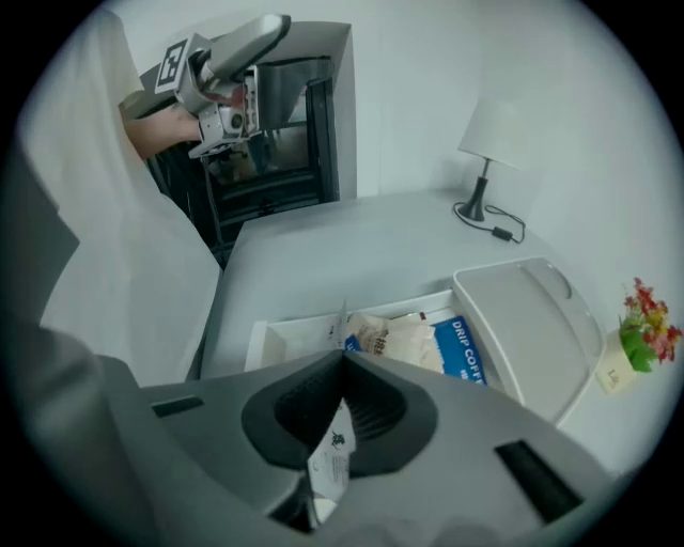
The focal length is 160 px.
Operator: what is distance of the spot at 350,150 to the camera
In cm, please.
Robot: About 52.6 centimetres.
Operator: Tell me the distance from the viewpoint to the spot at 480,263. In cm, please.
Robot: About 29.2 centimetres from the camera.
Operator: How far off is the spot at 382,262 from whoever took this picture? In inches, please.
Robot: Roughly 12.3 inches.
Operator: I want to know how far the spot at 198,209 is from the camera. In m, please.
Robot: Roughly 1.002 metres from the viewpoint.
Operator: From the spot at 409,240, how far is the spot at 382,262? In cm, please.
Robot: Around 10.7 centimetres.
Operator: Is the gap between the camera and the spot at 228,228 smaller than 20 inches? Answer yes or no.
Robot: no
